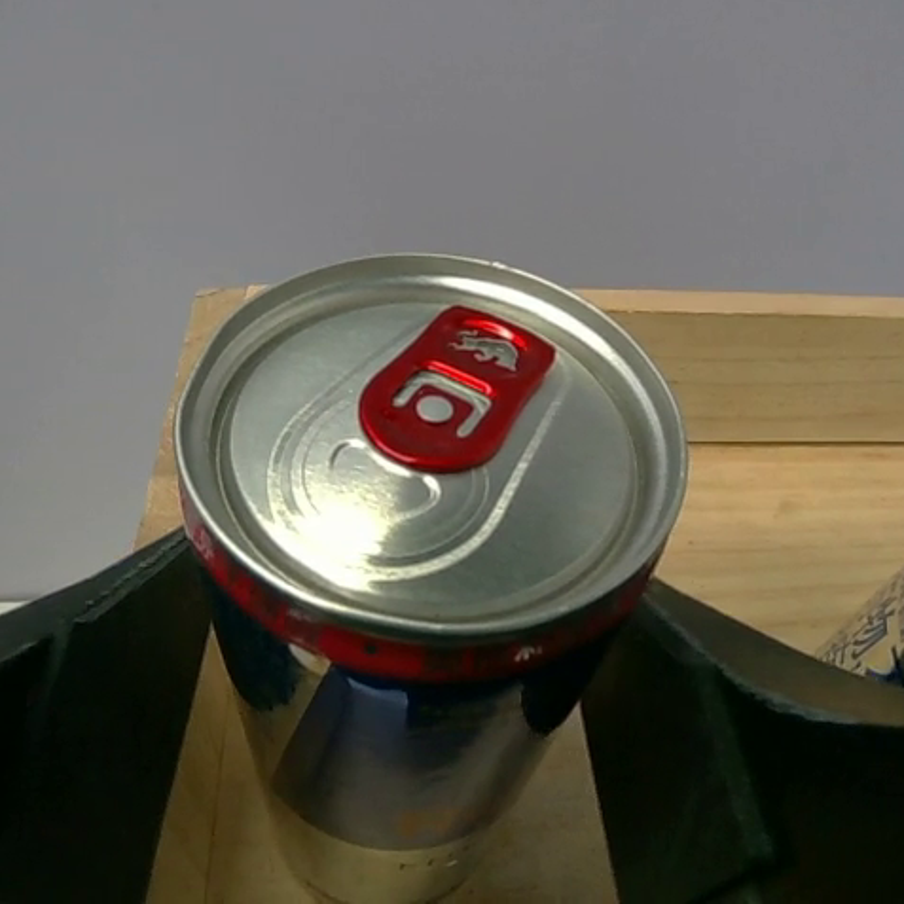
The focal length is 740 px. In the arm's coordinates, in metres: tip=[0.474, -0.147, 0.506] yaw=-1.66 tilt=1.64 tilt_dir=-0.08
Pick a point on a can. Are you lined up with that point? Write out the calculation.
Can: pixel (431, 453)
Going straight down, the gripper lands at: (388, 542)
Gap right in the image ≈ 0.002 m
Gap up in the image ≈ -0.027 m, after correcting for the viewing angle (in raw pixels, the point is above the landing spot)
Image right, in the arm's axes = (cos(yaw), sin(yaw)) = (cos(-1.66), sin(-1.66)) = (-0.089, -0.996)
Image up, in the arm's axes = (-sin(yaw), cos(yaw)) = (0.996, -0.089)
Move = gap right × image right + gap up × image up = 0.002 × (-0.089, -0.996) + (-0.027) × (0.996, -0.089) = (-0.027, 0.000) m
Goal = tip + move = (0.474, -0.147) + (-0.027, 0.000) = (0.447, -0.147) m
Length of the move = √((-0.027)² + 0.000²) = 0.027 m
Lined up (within 0.02 m)? 0.027 ≥ 0.02, so no
